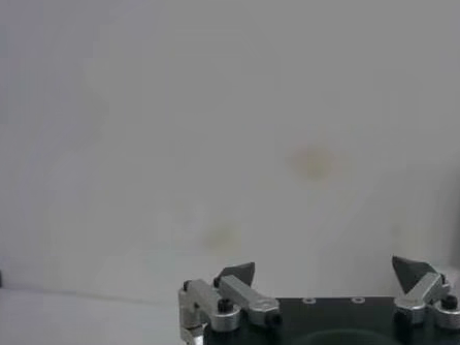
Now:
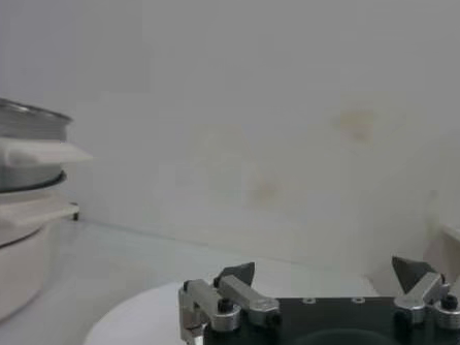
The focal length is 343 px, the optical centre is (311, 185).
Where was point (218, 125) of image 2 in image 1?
[164, 171]
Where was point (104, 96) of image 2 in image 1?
[36, 146]
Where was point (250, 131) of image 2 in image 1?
[199, 176]
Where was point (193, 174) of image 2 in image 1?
[138, 225]
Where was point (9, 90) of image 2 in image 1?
out of view
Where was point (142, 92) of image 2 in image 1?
[79, 140]
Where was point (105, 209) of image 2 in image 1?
[38, 270]
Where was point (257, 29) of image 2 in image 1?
[203, 70]
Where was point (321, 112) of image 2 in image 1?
[275, 151]
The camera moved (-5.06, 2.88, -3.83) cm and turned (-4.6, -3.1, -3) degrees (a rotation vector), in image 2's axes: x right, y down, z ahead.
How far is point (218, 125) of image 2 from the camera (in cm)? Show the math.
Match in image 1: (164, 171)
Lens distortion: small
Corrected for the turn = (164, 171) rotated by (4.6, 3.1, 3) degrees = (186, 137)
Shift in x = 186 - 218 = -32 px
Pixels from centre = 186 - 311 = -125 px
Depth = (focal length * move right - pixels from centre * move ahead) / shift = (343 * (-5.06) - (-125) * (-3.83)) / (-32) = (-1735.58 - 478.75) / (-32) = -2214.33 / (-32) = 69.2 cm
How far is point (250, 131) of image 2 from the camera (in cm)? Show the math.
Match in image 1: (199, 176)
Lens distortion: small
Corrected for the turn = (199, 176) rotated by (4.6, 3.1, 3) degrees = (220, 143)
Shift in x = 220 - 250 = -30 px
Pixels from centre = 220 - 311 = -91 px
Depth = (focal length * move right - pixels from centre * move ahead) / shift = (343 * (-5.06) - (-91) * (-3.83)) / (-30) = (-1735.58 - 348.53) / (-30) = -2084.11 / (-30) = 69.5 cm
